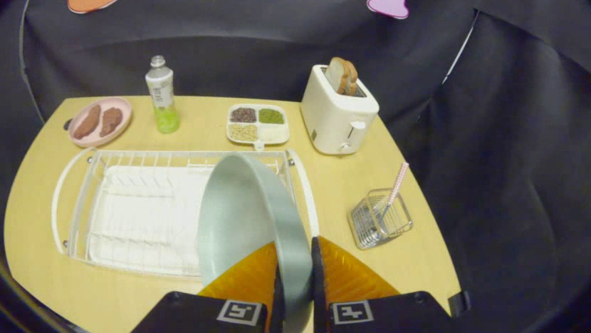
Relative to the camera, is point <323, 307> nearer than the pink checked handle at <396, 185>?
A: Yes
B: No
A: Yes

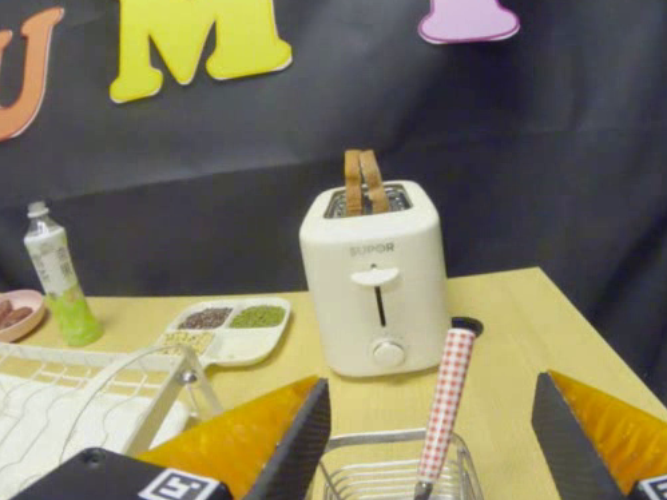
Relative to the camera, is the wooden worktop at <527, 353> nearer than point <302, 122>?
A: Yes
B: No
A: Yes

